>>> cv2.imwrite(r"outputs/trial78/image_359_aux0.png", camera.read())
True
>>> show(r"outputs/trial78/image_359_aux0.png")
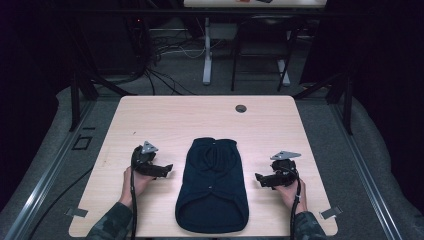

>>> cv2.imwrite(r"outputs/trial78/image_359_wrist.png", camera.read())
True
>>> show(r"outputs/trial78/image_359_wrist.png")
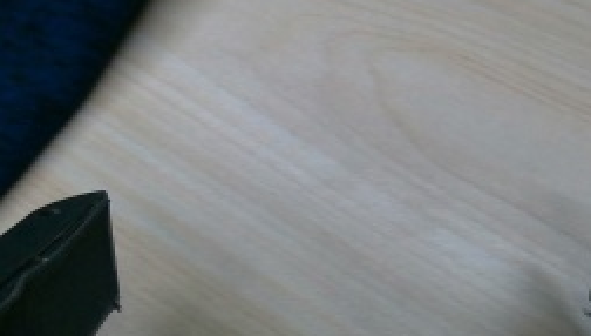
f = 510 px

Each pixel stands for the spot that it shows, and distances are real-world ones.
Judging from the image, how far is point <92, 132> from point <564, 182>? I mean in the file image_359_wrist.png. 11.5cm
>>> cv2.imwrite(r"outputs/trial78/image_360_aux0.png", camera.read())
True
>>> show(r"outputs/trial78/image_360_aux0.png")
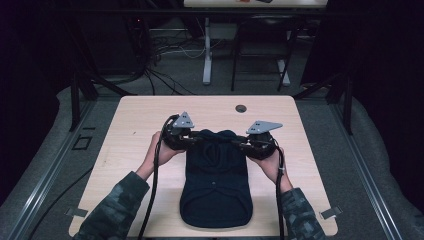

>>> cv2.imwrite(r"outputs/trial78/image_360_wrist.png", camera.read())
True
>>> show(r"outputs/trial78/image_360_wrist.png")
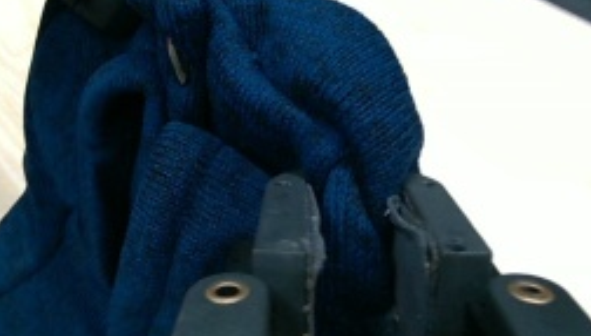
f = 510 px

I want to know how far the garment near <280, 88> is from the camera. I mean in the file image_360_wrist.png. 9.9cm
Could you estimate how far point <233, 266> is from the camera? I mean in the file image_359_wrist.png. 11.2cm
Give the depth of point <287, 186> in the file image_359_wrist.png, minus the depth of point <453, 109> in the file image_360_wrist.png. -21.7cm
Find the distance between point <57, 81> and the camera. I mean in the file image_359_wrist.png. 13.1cm
